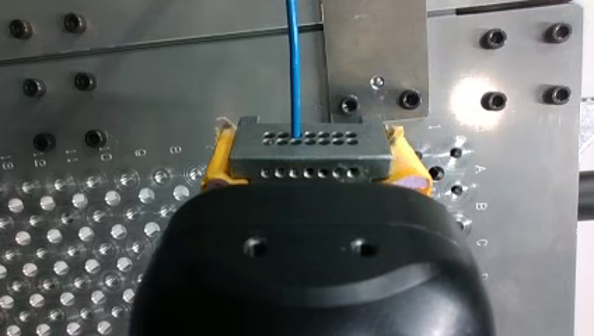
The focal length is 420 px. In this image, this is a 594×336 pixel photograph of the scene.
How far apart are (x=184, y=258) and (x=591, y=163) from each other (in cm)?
26.7

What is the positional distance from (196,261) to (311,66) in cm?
16.5

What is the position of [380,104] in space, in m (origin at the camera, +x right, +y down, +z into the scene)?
(0.043, -0.035, 0.215)

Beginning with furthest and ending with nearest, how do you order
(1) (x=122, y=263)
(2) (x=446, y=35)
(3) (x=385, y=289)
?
(1) (x=122, y=263) > (2) (x=446, y=35) > (3) (x=385, y=289)

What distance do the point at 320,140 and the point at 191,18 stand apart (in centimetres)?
13.7

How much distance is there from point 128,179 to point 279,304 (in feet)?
0.652

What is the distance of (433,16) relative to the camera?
20.9cm

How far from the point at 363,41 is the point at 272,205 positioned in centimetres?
15.2

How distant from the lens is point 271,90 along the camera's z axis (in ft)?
0.731

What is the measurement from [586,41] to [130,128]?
25.6 cm

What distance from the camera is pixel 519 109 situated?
21.4 cm

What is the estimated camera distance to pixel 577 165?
0.714 feet

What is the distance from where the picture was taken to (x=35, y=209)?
246mm

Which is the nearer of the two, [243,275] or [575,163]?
[243,275]

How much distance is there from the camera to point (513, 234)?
0.227m

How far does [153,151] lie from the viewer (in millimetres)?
234

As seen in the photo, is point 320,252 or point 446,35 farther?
point 446,35

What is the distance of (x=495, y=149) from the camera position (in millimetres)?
219

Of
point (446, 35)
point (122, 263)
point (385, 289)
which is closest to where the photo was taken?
point (385, 289)

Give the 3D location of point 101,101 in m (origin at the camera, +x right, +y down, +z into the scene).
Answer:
(-0.107, -0.039, 0.231)

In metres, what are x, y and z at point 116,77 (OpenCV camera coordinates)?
(-0.097, -0.052, 0.228)

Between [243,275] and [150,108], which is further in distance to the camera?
[150,108]

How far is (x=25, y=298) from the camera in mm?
258
